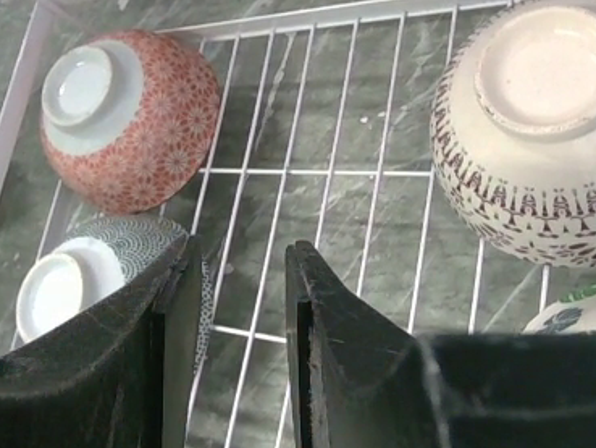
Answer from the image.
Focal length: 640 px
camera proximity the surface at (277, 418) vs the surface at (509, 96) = the surface at (509, 96)
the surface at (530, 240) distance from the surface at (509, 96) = 2 inches
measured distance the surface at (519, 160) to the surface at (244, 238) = 8 inches
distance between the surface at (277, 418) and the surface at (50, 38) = 15 inches
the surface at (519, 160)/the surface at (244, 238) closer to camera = the surface at (519, 160)
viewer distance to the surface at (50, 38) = 21 inches
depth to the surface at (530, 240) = 9 inches
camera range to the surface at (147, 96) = 13 inches
